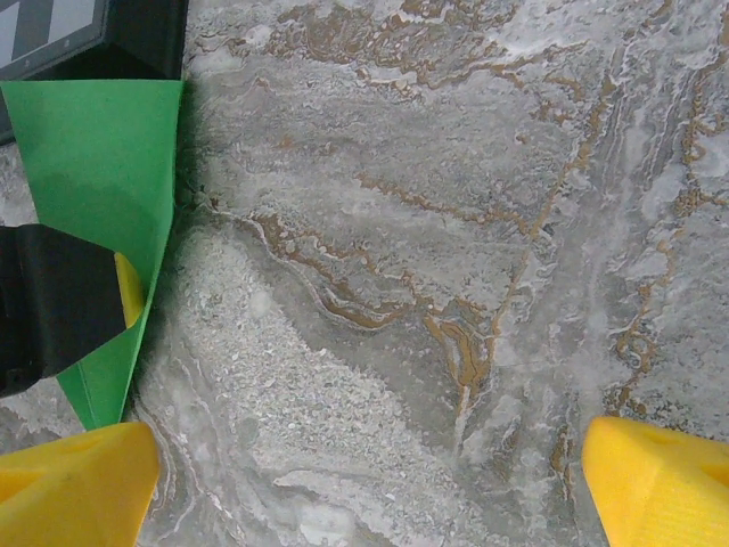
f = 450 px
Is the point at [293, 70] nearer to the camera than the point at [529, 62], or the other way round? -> point at [529, 62]
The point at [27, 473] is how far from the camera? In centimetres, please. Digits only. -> 7.1
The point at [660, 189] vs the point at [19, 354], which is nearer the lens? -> point at [660, 189]
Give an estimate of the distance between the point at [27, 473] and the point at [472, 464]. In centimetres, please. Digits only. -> 12.0
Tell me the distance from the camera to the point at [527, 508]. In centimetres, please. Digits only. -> 13.5
